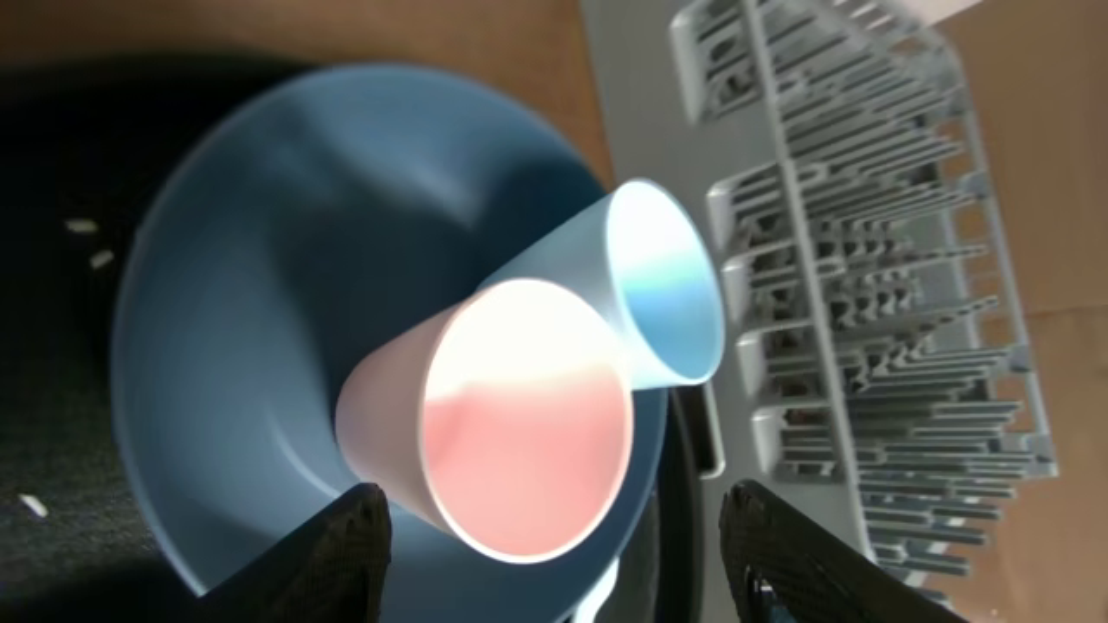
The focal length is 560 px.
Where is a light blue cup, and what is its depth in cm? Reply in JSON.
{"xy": [660, 308], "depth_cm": 23.0}
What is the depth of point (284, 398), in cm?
19.2
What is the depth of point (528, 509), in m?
0.169
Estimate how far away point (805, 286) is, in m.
0.267
